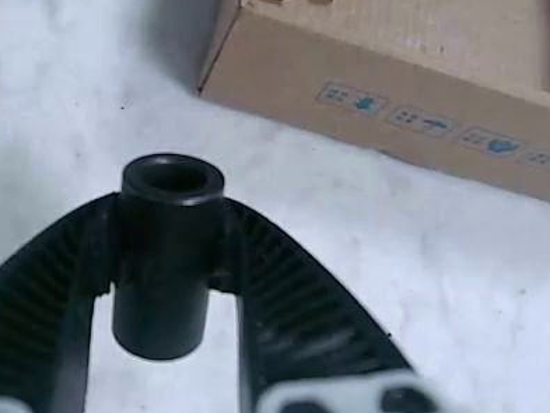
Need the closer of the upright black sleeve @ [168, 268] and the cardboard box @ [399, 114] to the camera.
The upright black sleeve
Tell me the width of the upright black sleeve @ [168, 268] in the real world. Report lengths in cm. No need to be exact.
2 cm
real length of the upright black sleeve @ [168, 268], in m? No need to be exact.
0.04 m
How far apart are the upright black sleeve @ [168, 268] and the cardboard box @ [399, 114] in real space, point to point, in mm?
100 mm
